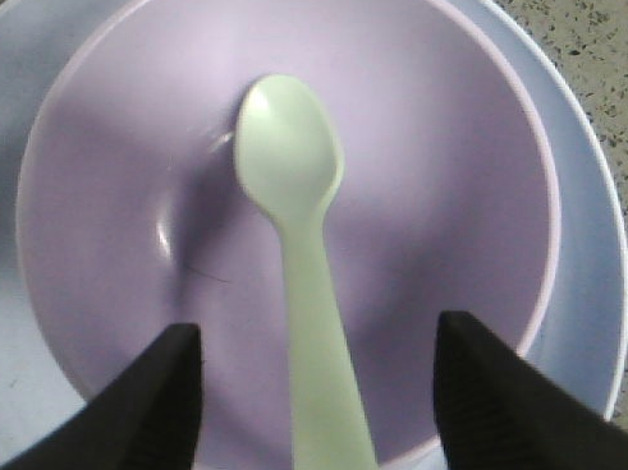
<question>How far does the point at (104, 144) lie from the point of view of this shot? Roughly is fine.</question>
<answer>approx. 16 cm</answer>
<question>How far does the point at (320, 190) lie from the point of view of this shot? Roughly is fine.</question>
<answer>approx. 19 cm</answer>
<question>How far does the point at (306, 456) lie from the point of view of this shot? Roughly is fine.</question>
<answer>approx. 12 cm</answer>
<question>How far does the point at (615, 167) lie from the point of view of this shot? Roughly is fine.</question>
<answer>approx. 22 cm</answer>
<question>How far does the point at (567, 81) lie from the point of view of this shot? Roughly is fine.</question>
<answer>approx. 22 cm</answer>
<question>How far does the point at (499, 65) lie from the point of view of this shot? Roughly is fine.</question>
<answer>approx. 17 cm</answer>
